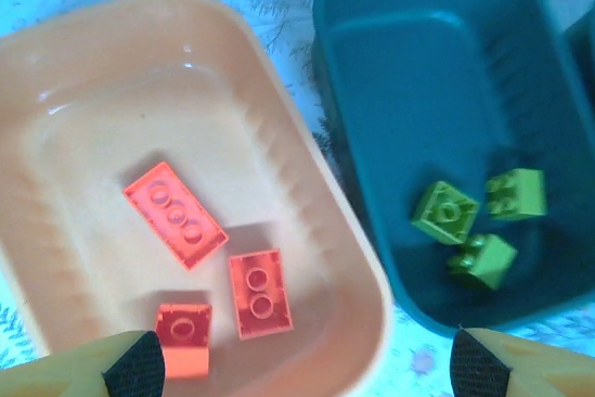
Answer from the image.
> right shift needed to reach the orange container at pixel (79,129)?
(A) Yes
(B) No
B
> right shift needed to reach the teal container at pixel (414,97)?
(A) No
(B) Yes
B
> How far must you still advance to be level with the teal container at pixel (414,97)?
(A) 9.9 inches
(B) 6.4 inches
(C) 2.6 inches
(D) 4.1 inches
A
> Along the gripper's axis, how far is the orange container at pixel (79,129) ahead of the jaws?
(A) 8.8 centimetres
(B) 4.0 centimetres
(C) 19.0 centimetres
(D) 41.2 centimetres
C
